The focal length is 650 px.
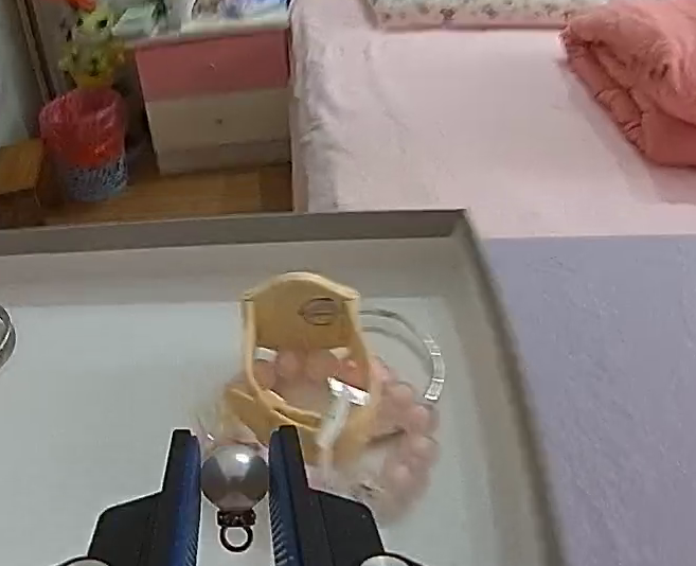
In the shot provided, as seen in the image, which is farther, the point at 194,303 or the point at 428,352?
the point at 194,303

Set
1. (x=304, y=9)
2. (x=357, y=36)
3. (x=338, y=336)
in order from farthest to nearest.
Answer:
1. (x=304, y=9)
2. (x=357, y=36)
3. (x=338, y=336)

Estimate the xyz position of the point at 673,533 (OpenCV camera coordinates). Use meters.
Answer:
(0.123, 0.089, 0.206)

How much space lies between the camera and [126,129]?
1843 millimetres

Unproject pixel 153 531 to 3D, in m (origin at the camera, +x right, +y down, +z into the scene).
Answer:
(-0.025, 0.034, 0.081)

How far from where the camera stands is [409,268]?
31.8 cm

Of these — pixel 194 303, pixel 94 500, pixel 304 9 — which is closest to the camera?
pixel 94 500

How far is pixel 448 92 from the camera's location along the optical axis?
4.178 feet

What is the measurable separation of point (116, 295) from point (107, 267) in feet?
0.05

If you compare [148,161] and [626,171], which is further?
[148,161]

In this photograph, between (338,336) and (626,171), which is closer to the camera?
(338,336)

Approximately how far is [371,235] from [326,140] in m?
0.85

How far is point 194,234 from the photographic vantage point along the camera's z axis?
318 millimetres

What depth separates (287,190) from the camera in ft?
6.06

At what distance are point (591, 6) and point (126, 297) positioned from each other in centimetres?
165.1

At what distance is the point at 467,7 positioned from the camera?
156.5 cm

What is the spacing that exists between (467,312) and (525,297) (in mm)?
42

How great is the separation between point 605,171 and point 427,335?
870mm

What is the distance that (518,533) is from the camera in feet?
0.67

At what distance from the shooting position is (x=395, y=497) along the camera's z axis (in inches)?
8.66

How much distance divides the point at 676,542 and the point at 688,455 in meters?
0.04

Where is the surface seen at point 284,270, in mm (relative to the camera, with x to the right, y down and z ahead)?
(-31, -6, 320)

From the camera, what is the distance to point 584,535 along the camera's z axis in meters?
0.21
